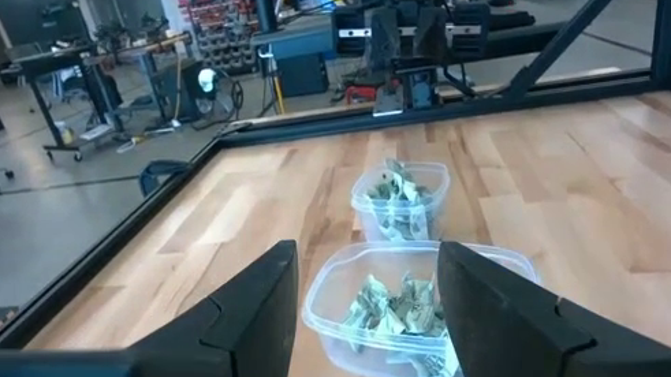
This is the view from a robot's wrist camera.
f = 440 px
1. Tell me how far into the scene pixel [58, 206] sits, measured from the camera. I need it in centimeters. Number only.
237.9
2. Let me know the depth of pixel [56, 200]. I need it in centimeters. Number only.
247.0
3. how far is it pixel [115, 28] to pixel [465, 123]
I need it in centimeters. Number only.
357.4
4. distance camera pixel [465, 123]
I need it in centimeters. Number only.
48.8
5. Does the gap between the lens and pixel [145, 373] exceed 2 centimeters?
Yes.
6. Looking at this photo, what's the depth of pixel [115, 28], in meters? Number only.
3.331
